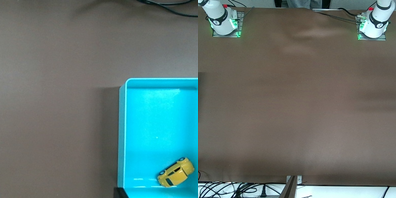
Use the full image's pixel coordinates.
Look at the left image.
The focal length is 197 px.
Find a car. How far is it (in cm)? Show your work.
Pixel: (175, 172)
Endpoints: (161, 184), (191, 163)
Span in the image = sqrt((191 - 161)**2 + (184 - 163)**2) = 37 px
Physical span ~ 10.5 cm
Distance = focal length * physical span / span in the image = 197 * 10.5 / 37 = 55.9 cm
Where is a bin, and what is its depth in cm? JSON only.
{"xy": [122, 149], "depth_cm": 49.8}
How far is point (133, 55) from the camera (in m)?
0.554
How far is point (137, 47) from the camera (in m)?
0.552
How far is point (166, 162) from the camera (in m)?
0.578
